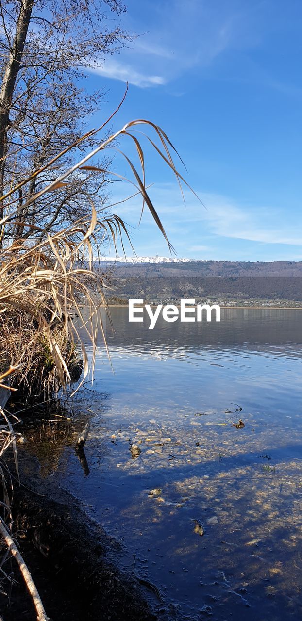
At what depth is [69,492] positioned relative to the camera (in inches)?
226

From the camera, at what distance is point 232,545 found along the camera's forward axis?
4.95m

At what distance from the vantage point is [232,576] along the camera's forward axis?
173 inches

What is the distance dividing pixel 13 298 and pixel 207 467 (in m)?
5.79

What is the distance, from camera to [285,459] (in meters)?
7.75

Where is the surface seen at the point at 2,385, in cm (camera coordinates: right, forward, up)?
(-74, 217, -37)

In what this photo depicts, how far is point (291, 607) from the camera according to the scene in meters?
4.00

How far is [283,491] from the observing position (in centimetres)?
640

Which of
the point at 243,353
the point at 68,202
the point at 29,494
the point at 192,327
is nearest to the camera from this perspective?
the point at 29,494

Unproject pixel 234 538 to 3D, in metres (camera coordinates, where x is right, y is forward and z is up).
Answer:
(0.98, 5.08, -2.66)

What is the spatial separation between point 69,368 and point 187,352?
14.7 m

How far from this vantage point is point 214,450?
316 inches

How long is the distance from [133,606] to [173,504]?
2258mm

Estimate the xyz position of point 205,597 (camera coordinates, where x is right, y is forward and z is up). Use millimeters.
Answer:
(509, 4062, -2678)

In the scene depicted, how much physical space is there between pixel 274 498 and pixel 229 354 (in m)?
19.2

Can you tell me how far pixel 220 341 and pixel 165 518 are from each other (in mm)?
28544

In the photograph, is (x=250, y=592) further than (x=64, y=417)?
No

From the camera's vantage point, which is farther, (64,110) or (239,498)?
(64,110)

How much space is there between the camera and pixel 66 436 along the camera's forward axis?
8.24m

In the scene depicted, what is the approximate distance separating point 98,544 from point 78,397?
7.59 metres

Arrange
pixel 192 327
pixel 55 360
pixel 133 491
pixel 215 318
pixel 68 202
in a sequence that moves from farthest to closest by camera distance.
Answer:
pixel 215 318, pixel 192 327, pixel 68 202, pixel 133 491, pixel 55 360

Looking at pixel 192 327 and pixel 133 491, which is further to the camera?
pixel 192 327

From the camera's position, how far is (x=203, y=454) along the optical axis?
308 inches
